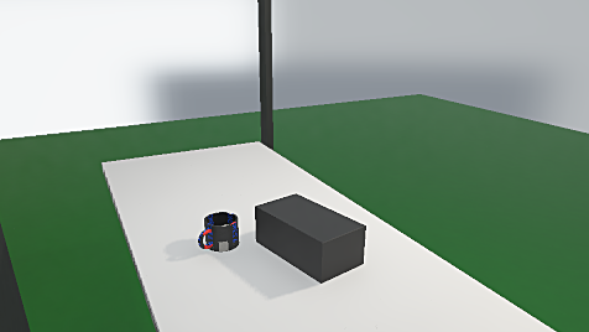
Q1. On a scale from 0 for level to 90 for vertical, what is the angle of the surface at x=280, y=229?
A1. 90 deg

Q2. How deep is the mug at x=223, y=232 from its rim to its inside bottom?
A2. 2.3 in

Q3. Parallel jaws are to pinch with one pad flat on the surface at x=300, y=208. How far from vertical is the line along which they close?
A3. 0 deg

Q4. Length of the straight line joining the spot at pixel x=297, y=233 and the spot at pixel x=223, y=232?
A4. 6.8 in

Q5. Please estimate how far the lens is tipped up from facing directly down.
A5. 71 deg

